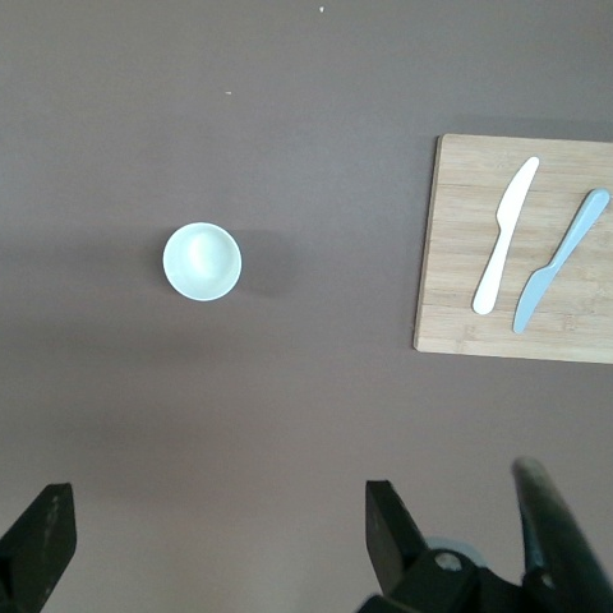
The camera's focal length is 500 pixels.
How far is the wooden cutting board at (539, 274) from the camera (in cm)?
54.4
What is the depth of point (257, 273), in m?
0.56
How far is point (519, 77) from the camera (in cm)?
51.4
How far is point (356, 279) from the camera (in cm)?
56.0
